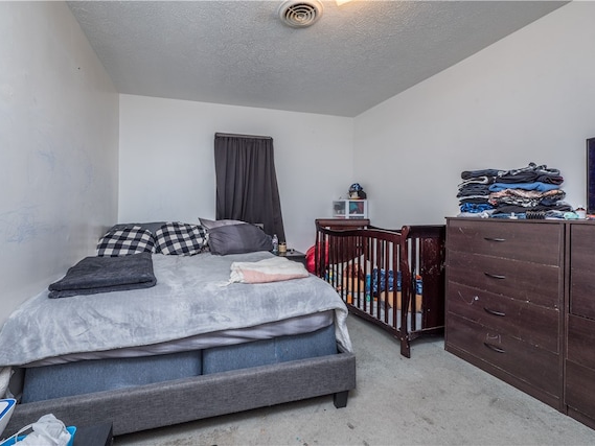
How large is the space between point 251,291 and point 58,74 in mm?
1707

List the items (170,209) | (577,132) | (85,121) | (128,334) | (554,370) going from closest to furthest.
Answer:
(128,334)
(554,370)
(577,132)
(85,121)
(170,209)

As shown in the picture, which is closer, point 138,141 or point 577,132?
point 577,132

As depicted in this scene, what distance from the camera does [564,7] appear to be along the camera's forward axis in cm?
191

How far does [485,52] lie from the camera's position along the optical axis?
2423 millimetres

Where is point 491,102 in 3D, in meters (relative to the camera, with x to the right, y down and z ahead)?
(1.52, -0.94, 2.40)

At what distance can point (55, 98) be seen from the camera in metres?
1.75

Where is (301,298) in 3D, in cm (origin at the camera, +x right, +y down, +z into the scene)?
(2, 39, 156)

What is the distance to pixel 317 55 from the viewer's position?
8.27 ft

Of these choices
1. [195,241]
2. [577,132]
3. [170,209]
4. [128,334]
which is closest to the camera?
[128,334]

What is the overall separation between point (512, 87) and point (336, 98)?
1779 millimetres

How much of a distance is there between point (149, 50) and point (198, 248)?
170 cm

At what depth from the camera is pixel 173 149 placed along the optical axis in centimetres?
353

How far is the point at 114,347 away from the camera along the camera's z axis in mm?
1293

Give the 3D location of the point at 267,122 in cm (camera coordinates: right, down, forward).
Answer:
(-39, -129, 391)

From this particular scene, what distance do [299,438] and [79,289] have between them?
4.00 ft

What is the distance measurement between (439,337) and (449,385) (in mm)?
745

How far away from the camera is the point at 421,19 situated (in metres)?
2.04

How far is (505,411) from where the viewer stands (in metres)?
1.57

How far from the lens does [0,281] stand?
1.24 metres

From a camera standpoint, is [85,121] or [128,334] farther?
[85,121]

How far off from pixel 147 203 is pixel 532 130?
3600 millimetres
